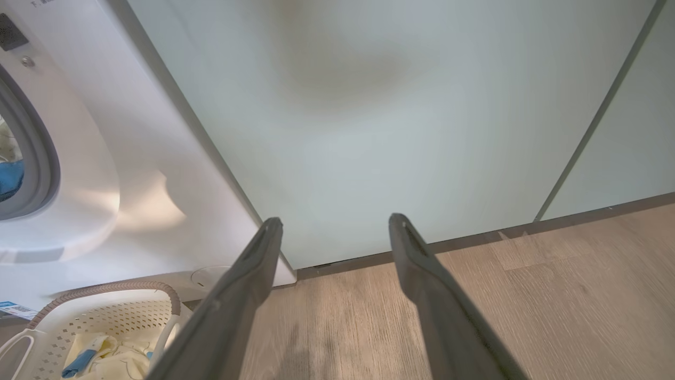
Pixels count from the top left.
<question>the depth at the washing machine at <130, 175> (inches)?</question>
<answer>roughly 10.4 inches</answer>
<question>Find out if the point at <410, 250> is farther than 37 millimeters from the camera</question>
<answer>yes</answer>
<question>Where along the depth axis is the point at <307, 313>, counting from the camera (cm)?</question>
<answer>roughly 47.7 centimeters</answer>
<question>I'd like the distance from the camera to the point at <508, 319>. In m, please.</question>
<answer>roughly 0.420 meters</answer>
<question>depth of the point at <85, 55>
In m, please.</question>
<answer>roughly 0.180 meters</answer>
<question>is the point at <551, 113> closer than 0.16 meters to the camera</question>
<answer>no</answer>
